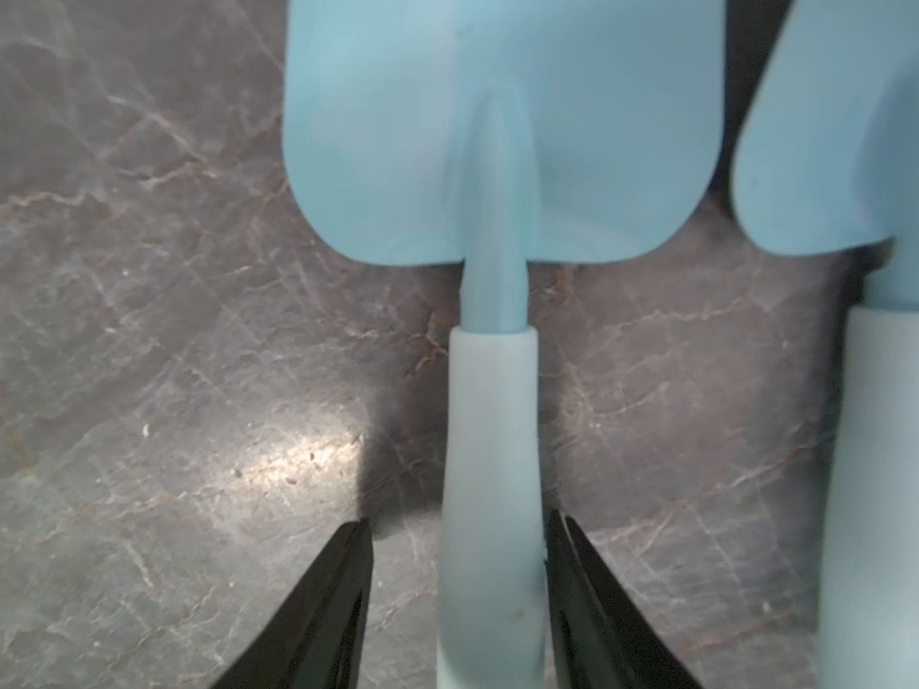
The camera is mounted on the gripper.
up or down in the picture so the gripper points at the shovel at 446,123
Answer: up
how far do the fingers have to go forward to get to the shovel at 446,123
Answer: about 0.6 in
